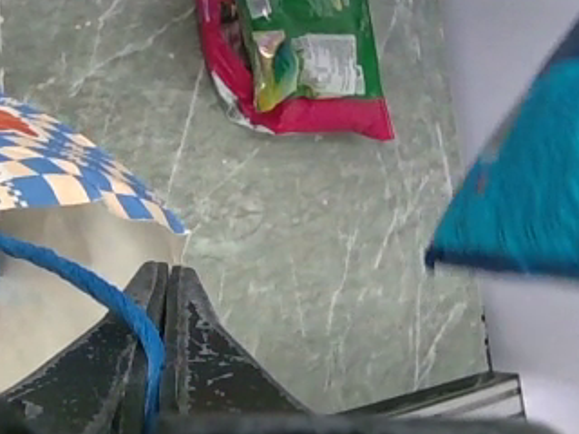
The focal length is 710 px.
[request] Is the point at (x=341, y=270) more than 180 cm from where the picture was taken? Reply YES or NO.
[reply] NO.
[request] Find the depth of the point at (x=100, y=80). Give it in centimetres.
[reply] The point at (x=100, y=80) sits about 57.3 cm away.
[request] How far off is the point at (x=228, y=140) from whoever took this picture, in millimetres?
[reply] 662 mm.
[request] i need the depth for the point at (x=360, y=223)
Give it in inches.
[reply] The depth is 30.6 in.
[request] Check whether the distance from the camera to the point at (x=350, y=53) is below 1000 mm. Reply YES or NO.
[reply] YES.
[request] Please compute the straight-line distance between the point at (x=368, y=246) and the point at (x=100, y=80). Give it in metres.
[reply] Close to 0.348 m.
